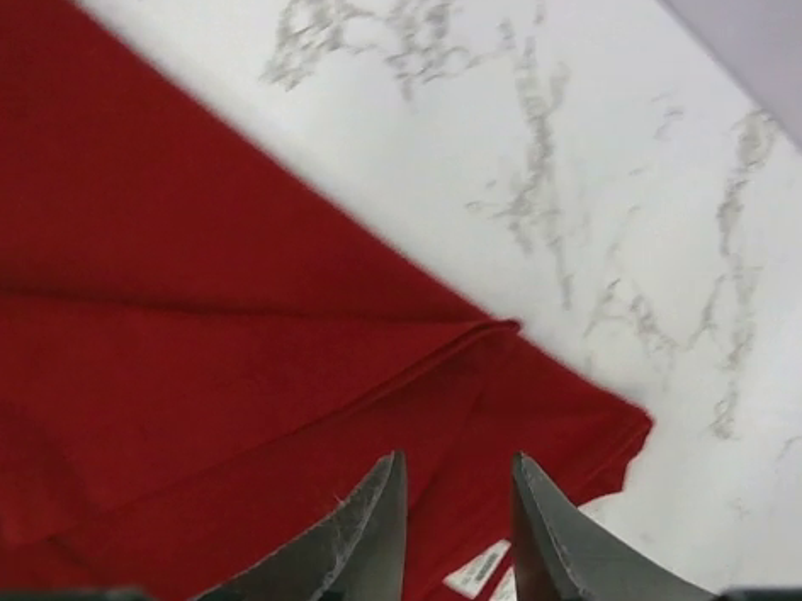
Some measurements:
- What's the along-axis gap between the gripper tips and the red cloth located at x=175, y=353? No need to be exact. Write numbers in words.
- eight centimetres
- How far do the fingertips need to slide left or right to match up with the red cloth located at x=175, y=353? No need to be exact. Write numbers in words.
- left: ten centimetres
